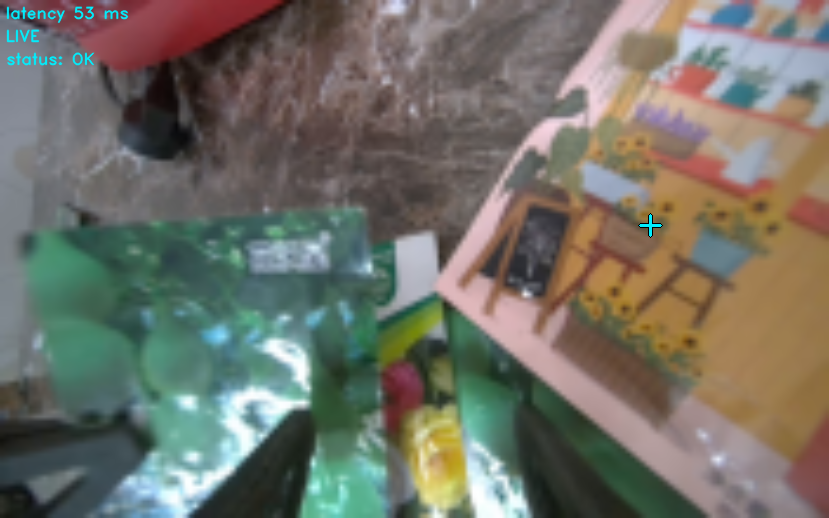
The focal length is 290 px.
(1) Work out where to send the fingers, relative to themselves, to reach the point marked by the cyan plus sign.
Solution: Right 6.2 cm, up 6.1 cm and forward 1.0 cm
